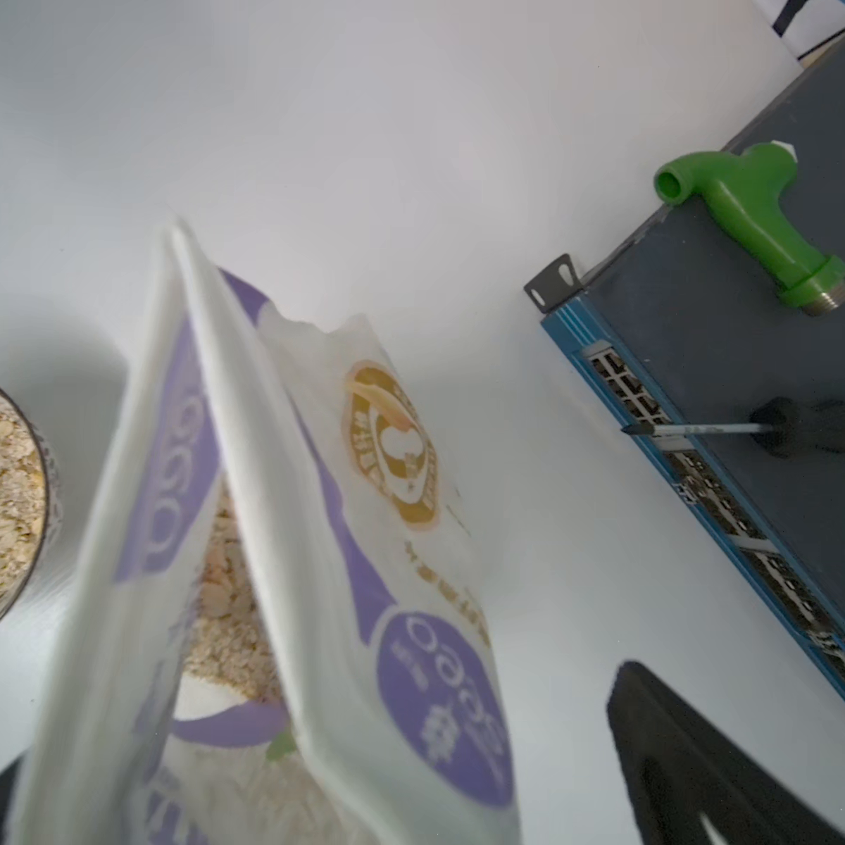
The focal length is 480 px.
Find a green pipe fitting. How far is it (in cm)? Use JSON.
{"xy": [741, 183], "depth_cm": 23.8}
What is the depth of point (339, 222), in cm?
27.6
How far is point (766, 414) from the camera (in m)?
0.235
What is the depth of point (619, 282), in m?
0.245
